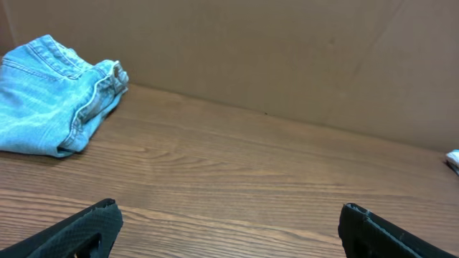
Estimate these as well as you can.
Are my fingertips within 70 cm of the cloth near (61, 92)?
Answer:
Yes
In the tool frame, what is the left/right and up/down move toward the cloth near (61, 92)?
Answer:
28.3 cm left / 4.2 cm down
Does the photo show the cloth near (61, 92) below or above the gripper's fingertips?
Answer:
Above
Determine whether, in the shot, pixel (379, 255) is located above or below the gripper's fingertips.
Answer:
Below
